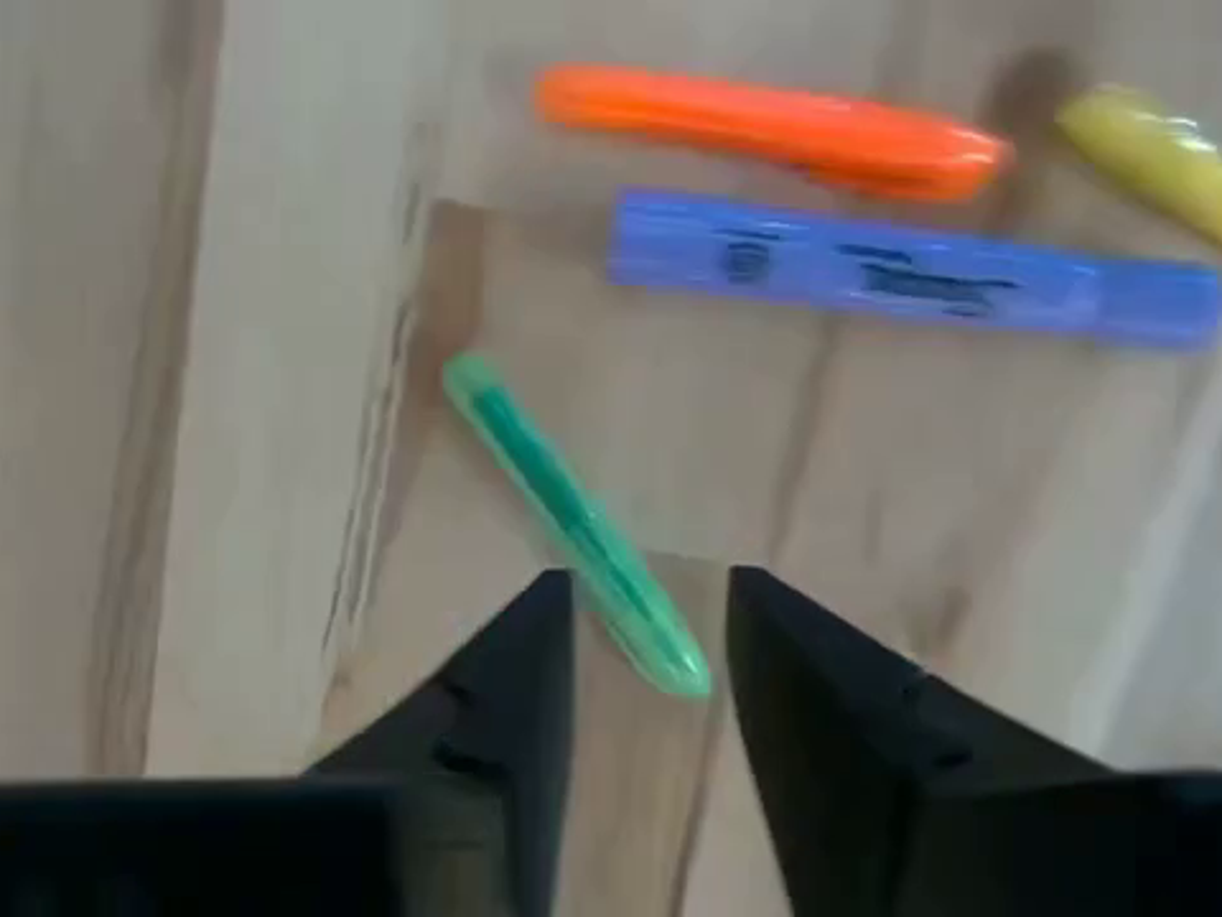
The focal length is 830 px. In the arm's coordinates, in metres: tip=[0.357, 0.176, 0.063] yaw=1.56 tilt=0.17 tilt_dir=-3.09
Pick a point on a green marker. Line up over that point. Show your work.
Green marker: pixel (642, 615)
Where the gripper would land: (632, 487)
Error right in the image: about 0.002 m
Error up in the image: about -0.027 m
Image right, in the arm's axes = (cos(yaw), sin(yaw)) = (cos(1.56), sin(1.56)) = (0.011, 1.000)
Image up, in the arm's axes = (-sin(yaw), cos(yaw)) = (-1.000, 0.011)
Move = error right * image right + error up * image up = 0.002 * (0.011, 1.000) + (-0.027) * (-1.000, 0.011) = (0.027, 0.002) m
Target = tip + move = (0.357, 0.176) + (0.027, 0.002) = (0.384, 0.178) m
Length of the move = sqrt(0.027^2 + 0.002^2) = 0.027 m
Lined up already (within 0.02 m)? 0.027 >= 0.02, so no
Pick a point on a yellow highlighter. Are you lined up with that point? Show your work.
Yellow highlighter: pixel (1144, 143)
Where the gripper would land: (632, 487)
Error right in the image: about 0.097 m
Error up in the image: about 0.069 m
Image right, in the arm's axes = (cos(yaw), sin(yaw)) = (cos(1.56), sin(1.56)) = (0.011, 1.000)
Image up, in the arm's axes = (-sin(yaw), cos(yaw)) = (-1.000, 0.011)
Move = error right * image right + error up * image up = 0.097 * (0.011, 1.000) + 0.069 * (-1.000, 0.011) = (-0.068, 0.098) m
Target = tip + move = (0.357, 0.176) + (-0.068, 0.098) = (0.289, 0.274) m
Length of the move = sqrt((-0.068)^2 + 0.098^2) = 0.119 m
Lined up (within 0.02 m)? 0.119 >= 0.02, so no
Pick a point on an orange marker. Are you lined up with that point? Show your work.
Orange marker: pixel (884, 151)
Where the gripper would land: (632, 487)
Error right in the image: about 0.045 m
Error up in the image: about 0.066 m
Image right, in the arm's axes = (cos(yaw), sin(yaw)) = (cos(1.56), sin(1.56)) = (0.011, 1.000)
Image up, in the arm's axes = (-sin(yaw), cos(yaw)) = (-1.000, 0.011)
Move = error right * image right + error up * image up = 0.045 * (0.011, 1.000) + 0.066 * (-1.000, 0.011) = (-0.066, 0.046) m
Target = tip + move = (0.357, 0.176) + (-0.066, 0.046) = (0.291, 0.222) m
Length of the move = sqrt((-0.066)^2 + 0.046^2) = 0.080 m
Lined up (within 0.02 m)? 0.080 >= 0.02, so no
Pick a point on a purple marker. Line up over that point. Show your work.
Purple marker: pixel (698, 243)
Where the gripper would land: (632, 487)
Error right in the image: about 0.010 m
Error up in the image: about 0.049 m
Image right, in the arm's axes = (cos(yaw), sin(yaw)) = (cos(1.56), sin(1.56)) = (0.011, 1.000)
Image up, in the arm's axes = (-sin(yaw), cos(yaw)) = (-1.000, 0.011)
Move = error right * image right + error up * image up = 0.010 * (0.011, 1.000) + 0.049 * (-1.000, 0.011) = (-0.049, 0.011) m
Target = tip + move = (0.357, 0.176) + (-0.049, 0.011) = (0.308, 0.187) m
Length of the move = sqrt((-0.049)^2 + 0.011^2) = 0.050 m
Lined up already (within 0.02 m)? 0.050 >= 0.02, so no
